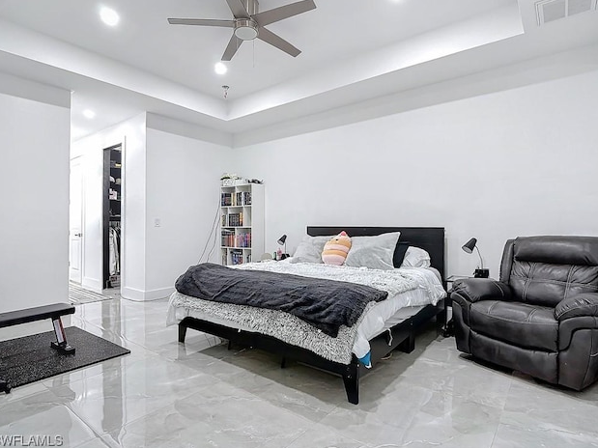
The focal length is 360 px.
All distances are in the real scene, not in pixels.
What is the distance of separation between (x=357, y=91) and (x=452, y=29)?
1246 millimetres

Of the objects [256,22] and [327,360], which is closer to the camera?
[327,360]

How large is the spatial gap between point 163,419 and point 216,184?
4.61m

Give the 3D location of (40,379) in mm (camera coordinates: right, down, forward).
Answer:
(-1899, 1144, 2608)

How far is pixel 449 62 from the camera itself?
12.0 feet

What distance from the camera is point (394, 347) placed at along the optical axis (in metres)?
2.83

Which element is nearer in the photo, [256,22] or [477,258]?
[256,22]

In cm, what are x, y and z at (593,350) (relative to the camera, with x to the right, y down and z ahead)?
(192, 83, 233)

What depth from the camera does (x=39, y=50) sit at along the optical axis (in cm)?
366

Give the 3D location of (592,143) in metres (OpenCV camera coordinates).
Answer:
(2.71, -0.74, 3.29)

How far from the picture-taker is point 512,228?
12.1 ft

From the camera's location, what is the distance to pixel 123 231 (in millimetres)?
5606

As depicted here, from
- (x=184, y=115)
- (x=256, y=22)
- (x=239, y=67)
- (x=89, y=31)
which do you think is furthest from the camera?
(x=184, y=115)

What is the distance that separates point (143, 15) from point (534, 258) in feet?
14.0

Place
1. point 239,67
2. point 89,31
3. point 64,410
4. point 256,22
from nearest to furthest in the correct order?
point 64,410 < point 256,22 < point 89,31 < point 239,67

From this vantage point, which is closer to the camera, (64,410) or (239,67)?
(64,410)

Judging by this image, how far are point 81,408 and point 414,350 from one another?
8.67 feet

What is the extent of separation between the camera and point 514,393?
243 cm

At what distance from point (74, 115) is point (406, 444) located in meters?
6.14

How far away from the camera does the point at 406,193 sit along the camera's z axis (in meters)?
4.42

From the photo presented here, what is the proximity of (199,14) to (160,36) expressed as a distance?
61cm

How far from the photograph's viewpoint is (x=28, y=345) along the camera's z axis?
333 centimetres

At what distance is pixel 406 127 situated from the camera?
174 inches
